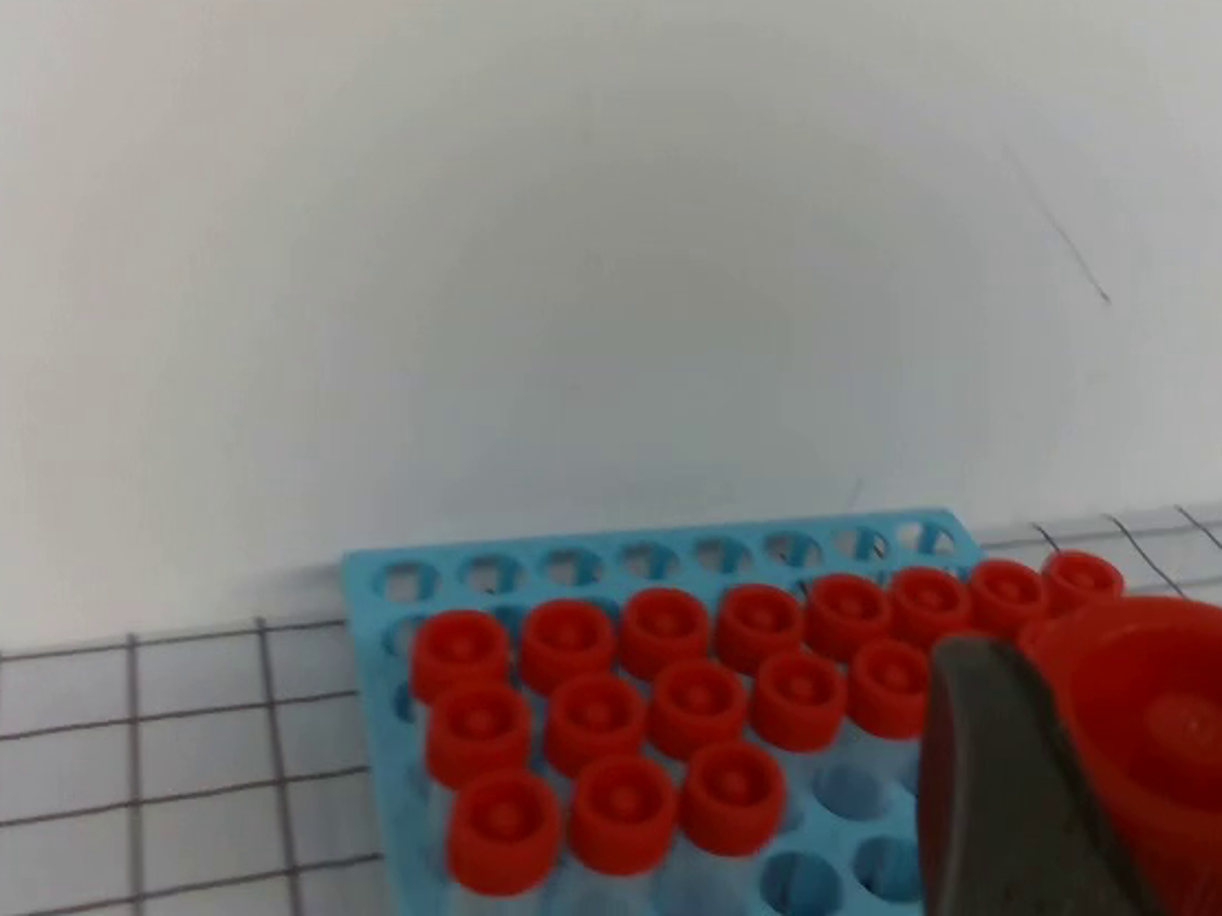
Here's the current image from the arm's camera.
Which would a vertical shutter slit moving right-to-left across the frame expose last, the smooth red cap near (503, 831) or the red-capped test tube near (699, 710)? the smooth red cap
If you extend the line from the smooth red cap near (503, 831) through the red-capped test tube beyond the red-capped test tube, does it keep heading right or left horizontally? right
